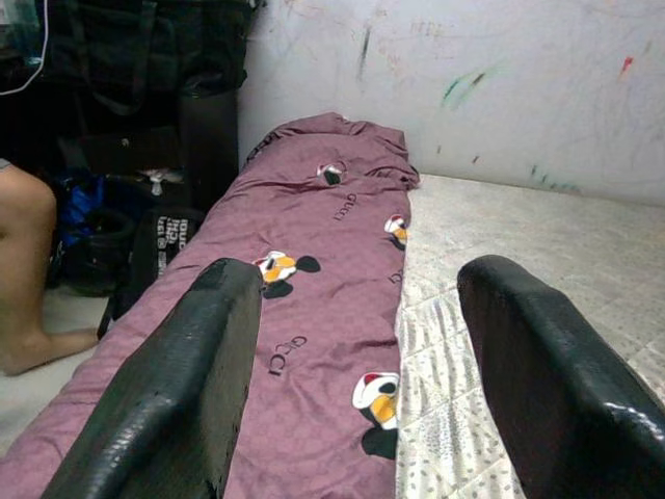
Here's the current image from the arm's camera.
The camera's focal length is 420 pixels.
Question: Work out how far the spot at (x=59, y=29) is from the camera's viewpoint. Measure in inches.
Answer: I'd estimate 37.3 in.

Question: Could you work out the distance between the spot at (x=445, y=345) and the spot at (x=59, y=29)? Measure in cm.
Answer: 105.1 cm or so.

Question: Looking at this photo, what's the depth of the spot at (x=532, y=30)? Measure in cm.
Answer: It's 115.7 cm away.

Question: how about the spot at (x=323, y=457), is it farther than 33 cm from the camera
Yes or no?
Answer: Yes.

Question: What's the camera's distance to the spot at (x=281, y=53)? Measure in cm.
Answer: 127.9 cm, roughly.

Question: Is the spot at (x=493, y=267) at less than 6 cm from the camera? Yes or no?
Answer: No.

